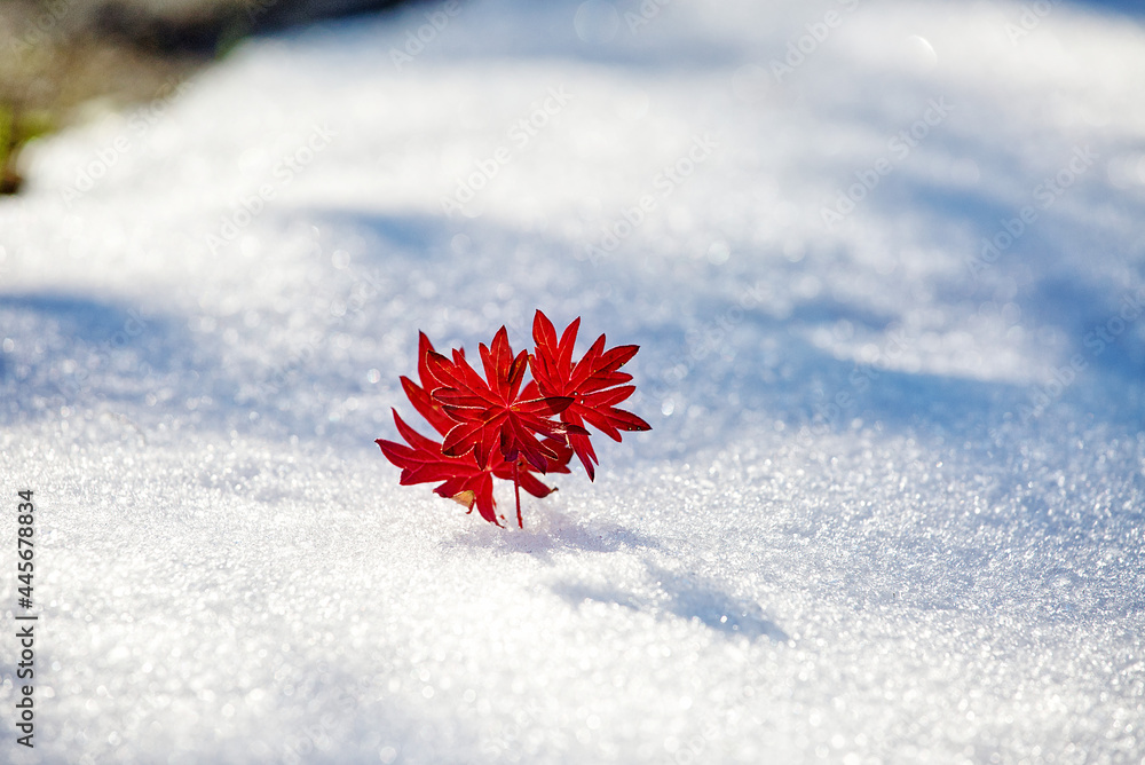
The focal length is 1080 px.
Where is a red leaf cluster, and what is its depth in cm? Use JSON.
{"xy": [512, 413], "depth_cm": 24.5}
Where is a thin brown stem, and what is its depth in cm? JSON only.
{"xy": [518, 491], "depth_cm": 24.6}
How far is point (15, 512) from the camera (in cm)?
25.5
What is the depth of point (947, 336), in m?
0.36
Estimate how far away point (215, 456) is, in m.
0.28
